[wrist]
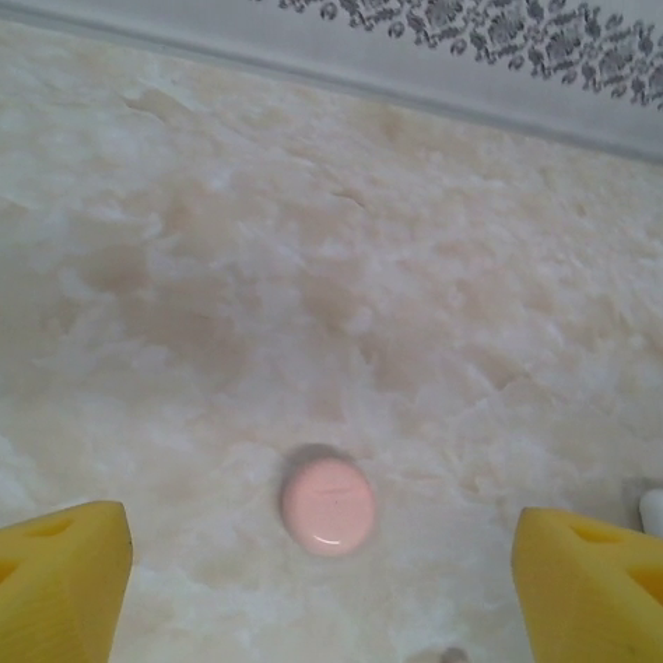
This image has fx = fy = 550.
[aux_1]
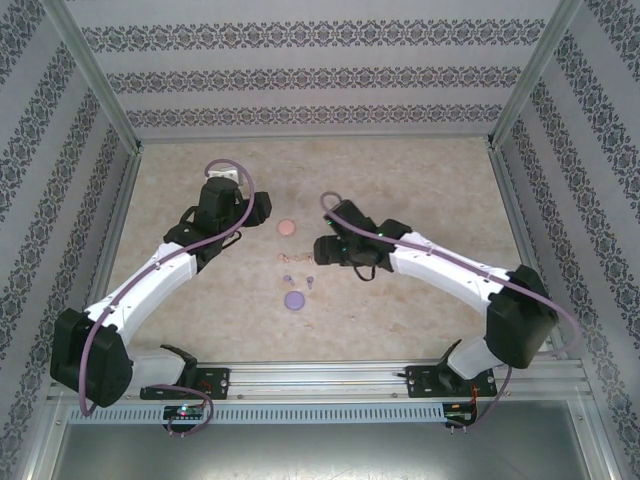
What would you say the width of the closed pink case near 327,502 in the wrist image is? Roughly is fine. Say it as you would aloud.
Five centimetres

